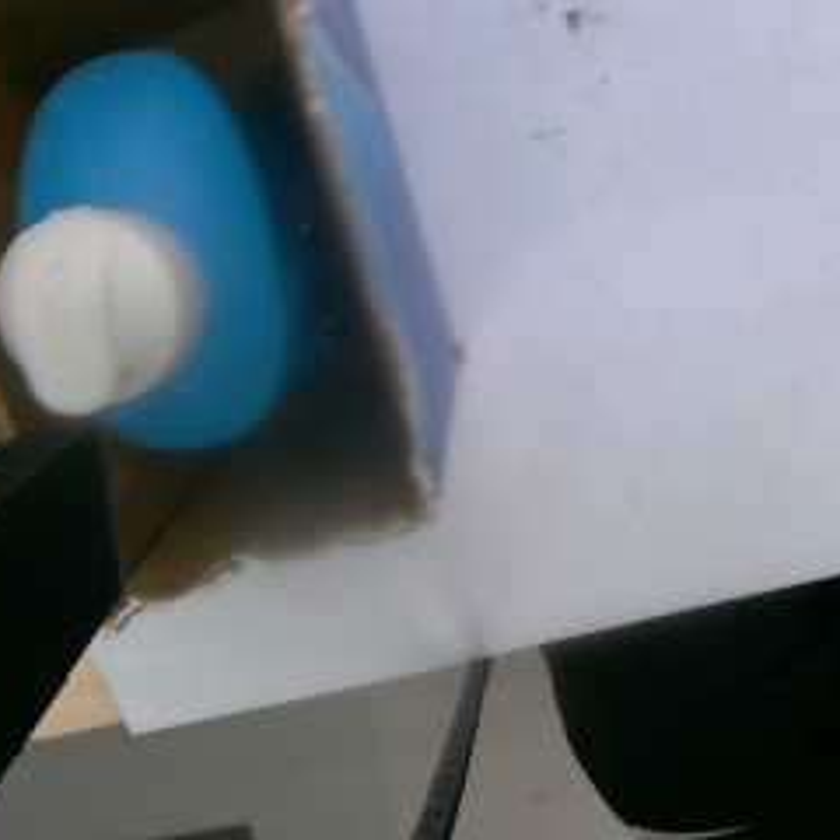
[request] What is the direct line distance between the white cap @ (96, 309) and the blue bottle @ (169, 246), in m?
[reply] About 0.020 m apart.
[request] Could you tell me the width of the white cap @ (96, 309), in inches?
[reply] Something like 1.3 in.
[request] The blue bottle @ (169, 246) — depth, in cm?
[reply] Somewhere near 13.3 cm.
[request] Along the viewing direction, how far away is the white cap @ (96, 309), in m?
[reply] Around 0.120 m.
